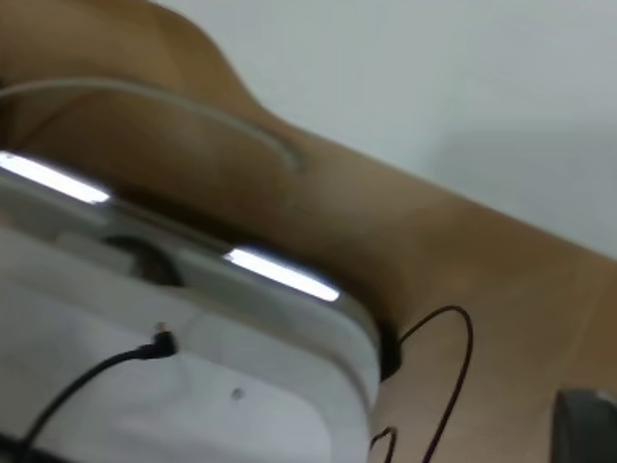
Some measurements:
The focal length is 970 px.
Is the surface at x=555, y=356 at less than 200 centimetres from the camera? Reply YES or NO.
YES.
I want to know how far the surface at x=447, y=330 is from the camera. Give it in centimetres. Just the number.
117.7
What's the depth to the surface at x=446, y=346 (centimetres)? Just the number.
118.0
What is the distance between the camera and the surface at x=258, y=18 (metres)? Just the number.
0.405
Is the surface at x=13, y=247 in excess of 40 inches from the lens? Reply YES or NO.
NO.
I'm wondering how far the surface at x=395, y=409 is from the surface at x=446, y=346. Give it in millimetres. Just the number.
100
